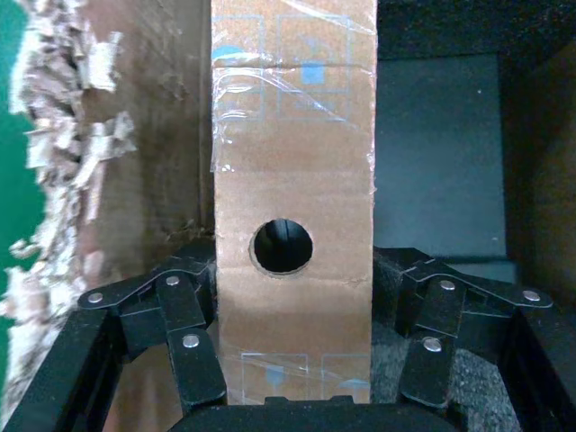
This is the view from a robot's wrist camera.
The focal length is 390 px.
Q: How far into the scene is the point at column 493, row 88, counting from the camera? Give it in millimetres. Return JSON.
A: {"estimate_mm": 343}
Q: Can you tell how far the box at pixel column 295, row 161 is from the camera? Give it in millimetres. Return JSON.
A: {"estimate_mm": 124}
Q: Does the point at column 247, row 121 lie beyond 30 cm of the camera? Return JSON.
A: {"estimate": false}
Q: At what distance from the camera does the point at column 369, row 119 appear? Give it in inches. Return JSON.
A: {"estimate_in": 4.9}
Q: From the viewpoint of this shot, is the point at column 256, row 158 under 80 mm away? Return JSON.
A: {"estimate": false}
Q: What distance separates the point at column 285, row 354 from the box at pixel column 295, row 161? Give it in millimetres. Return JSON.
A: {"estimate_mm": 62}
